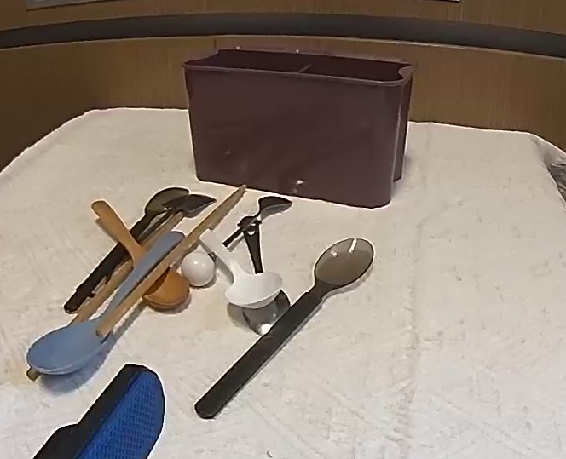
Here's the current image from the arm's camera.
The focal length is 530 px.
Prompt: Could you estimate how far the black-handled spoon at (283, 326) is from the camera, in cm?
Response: about 29.0 cm

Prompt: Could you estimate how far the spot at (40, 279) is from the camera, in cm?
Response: about 34.1 cm

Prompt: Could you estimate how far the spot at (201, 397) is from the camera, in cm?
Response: about 24.7 cm

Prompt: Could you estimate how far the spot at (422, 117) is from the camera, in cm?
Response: about 59.3 cm

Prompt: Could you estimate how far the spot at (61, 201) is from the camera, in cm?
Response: about 43.9 cm

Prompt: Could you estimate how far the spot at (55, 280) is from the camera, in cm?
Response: about 34.0 cm

